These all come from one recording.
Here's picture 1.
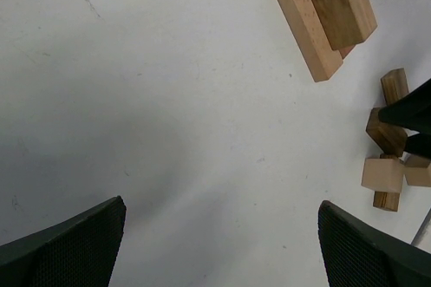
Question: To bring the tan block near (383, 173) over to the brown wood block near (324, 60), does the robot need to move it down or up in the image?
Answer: up

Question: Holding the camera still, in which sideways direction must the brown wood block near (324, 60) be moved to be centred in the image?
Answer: left

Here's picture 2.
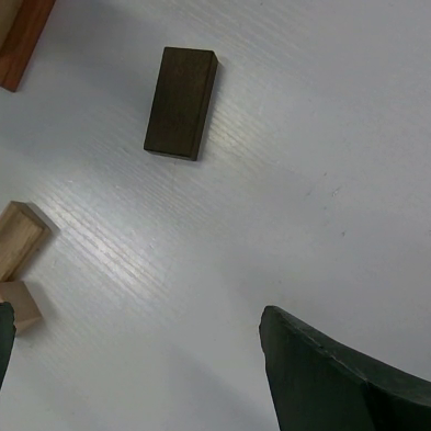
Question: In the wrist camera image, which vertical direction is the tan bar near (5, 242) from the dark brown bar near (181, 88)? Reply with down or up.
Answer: down

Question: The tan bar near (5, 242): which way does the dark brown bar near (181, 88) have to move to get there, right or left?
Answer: left

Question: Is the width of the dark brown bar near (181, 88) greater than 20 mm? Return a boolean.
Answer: true

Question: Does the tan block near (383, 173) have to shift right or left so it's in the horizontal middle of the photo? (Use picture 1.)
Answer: left

